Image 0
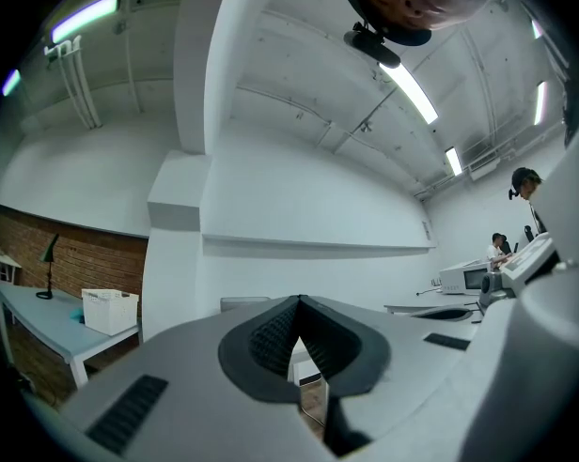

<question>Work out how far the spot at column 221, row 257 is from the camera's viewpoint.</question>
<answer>113 centimeters or so.</answer>
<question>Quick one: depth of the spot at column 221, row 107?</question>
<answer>Maybe 101 centimeters.</answer>
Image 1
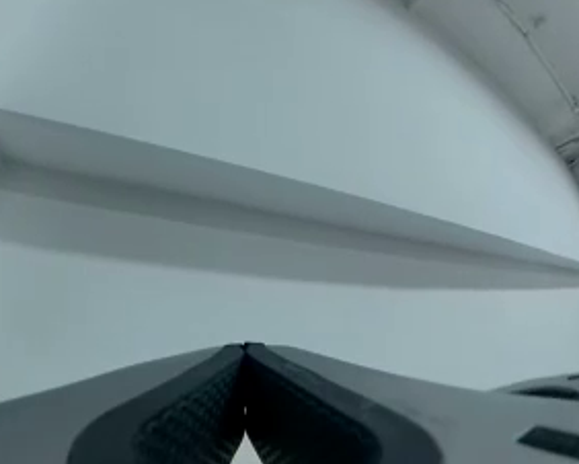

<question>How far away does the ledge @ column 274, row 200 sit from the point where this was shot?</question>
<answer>I'd estimate 62 centimeters.</answer>
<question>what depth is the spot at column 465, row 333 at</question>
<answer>The depth is 97 centimeters.</answer>
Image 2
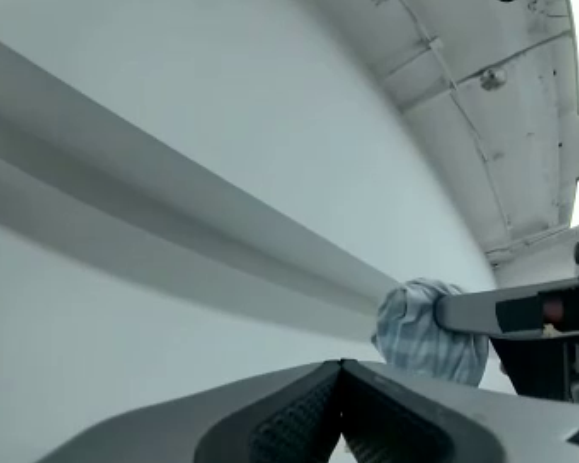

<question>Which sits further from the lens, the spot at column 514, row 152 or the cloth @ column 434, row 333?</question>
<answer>It would be the spot at column 514, row 152.</answer>
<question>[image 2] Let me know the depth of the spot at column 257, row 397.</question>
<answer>Maybe 7 centimeters.</answer>
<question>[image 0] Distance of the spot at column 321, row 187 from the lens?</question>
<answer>Looks like 169 centimeters.</answer>
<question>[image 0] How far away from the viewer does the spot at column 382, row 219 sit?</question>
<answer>Estimated at 206 centimeters.</answer>
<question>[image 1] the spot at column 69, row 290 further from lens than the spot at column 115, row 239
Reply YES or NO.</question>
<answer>NO.</answer>
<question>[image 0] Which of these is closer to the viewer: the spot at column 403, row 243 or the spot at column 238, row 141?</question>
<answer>the spot at column 238, row 141</answer>
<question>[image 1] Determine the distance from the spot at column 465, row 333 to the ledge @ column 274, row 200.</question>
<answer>Somewhere around 81 centimeters.</answer>
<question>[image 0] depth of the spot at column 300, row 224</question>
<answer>It's about 137 centimeters away.</answer>
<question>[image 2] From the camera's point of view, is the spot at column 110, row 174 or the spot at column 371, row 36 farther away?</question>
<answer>It would be the spot at column 371, row 36.</answer>
